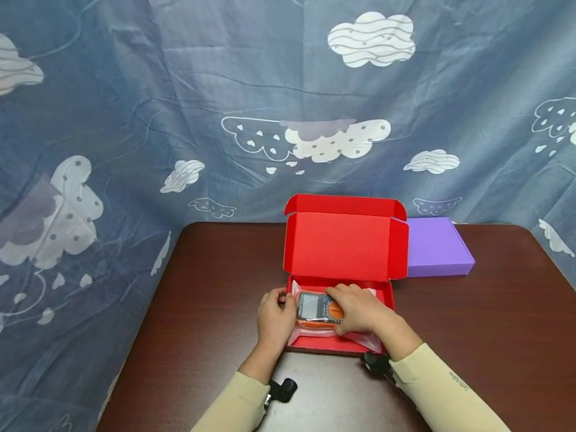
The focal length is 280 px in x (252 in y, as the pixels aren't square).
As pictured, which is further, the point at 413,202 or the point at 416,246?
the point at 413,202

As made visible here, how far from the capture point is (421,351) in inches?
16.32

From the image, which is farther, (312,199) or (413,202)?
(413,202)

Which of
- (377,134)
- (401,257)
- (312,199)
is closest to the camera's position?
(377,134)

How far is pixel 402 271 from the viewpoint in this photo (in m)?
0.590

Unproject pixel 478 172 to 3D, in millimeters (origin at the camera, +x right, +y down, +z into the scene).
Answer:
(461, -118, 643)

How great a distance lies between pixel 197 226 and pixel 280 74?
1.844 feet

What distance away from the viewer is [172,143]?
593 millimetres

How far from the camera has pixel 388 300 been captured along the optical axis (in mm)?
629

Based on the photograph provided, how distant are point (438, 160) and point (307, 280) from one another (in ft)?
1.474

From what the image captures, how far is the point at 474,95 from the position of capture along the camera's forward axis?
1.674 ft

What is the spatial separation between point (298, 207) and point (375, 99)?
29.9 centimetres

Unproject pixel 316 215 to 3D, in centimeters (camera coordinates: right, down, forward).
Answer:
(6.6, -0.1, 64.8)

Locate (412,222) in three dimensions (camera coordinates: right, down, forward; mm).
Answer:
(330, 19, 711)

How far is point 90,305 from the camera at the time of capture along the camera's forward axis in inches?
16.87

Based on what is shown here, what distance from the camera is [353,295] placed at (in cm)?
53.4

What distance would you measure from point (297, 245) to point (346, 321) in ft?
0.737

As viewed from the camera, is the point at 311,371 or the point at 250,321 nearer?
the point at 311,371

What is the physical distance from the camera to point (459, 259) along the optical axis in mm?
640

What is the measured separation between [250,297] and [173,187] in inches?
13.00

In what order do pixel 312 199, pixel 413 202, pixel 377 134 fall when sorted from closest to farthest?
pixel 377 134 < pixel 312 199 < pixel 413 202

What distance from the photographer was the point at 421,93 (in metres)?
0.472

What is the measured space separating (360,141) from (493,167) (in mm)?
358
